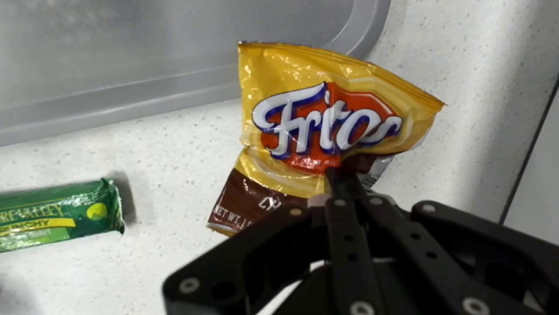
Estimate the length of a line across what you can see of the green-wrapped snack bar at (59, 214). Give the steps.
Actual size ≈ 4.2 cm
Opposite edges: (55, 186), (63, 240)
Apparent size = √((63 - 55)² + (240 - 186)²) = 55 px
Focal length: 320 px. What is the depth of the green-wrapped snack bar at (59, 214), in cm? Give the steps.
Distance from the camera = focal length × actual size / apparent size = 320 × 4.2 / 55 = 24.4 cm
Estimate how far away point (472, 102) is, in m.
0.299
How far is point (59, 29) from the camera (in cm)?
19.8
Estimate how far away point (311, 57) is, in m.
0.144
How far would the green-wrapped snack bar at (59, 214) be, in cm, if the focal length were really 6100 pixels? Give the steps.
Distance from the camera = focal length × actual size / apparent size = 6100 × 4.2 / 55 = 465.8 cm
